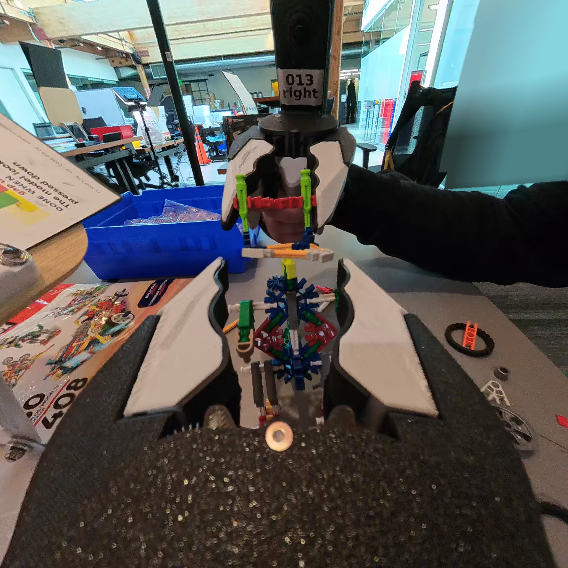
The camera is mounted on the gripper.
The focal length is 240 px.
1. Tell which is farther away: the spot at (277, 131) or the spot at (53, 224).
The spot at (277, 131)
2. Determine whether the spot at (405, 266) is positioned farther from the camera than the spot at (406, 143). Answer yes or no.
No
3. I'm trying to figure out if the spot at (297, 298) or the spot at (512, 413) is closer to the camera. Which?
The spot at (297, 298)
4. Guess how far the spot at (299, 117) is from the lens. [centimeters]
22.3 cm
